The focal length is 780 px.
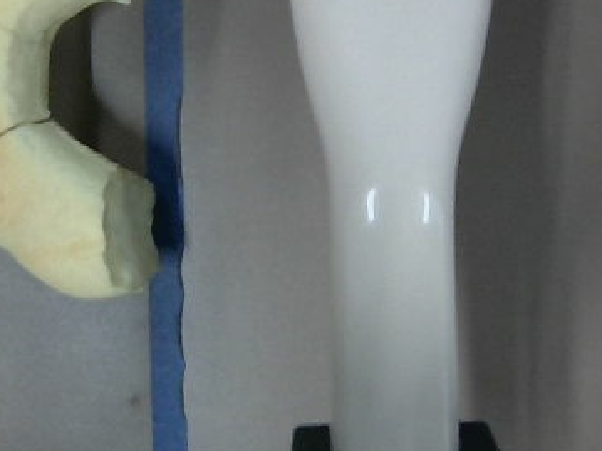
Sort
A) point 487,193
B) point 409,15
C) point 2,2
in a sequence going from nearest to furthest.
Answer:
point 409,15, point 2,2, point 487,193

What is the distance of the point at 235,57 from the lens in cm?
19.9

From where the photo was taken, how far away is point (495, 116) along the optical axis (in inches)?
7.72

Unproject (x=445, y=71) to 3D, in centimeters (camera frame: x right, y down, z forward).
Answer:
(2.6, -2.8, 14.0)

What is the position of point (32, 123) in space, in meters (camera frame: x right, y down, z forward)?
(-0.062, -0.024, 0.182)

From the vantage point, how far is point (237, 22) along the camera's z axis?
0.646 feet

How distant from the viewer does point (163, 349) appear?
0.217 m

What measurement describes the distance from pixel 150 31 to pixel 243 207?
0.168 ft

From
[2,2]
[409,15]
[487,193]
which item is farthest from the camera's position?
[487,193]

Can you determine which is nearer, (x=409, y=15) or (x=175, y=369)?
(x=409, y=15)

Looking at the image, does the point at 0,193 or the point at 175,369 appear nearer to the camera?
the point at 0,193

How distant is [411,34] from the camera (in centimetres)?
13.8

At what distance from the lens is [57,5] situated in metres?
0.180

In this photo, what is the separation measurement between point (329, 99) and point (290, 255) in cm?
7.3

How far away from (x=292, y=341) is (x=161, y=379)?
0.038 meters

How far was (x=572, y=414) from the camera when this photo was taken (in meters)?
0.211

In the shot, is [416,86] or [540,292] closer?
[416,86]

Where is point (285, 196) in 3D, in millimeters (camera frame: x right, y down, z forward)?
(-4, -8, 205)

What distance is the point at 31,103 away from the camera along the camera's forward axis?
182 millimetres

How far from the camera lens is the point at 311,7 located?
0.141 meters

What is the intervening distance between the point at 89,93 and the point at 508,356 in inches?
5.17

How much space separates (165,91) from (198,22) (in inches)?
0.78

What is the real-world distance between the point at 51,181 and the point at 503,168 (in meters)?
0.111
